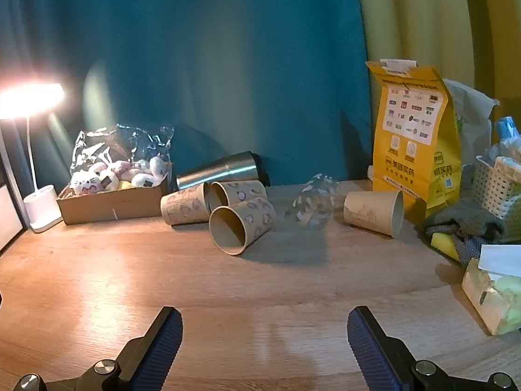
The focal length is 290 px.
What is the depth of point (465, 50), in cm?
41.4
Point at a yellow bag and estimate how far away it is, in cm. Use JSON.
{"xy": [417, 144], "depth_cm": 38.2}
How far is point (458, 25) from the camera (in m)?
0.381
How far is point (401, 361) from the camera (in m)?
0.077
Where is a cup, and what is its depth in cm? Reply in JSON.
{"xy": [246, 216], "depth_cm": 39.1}
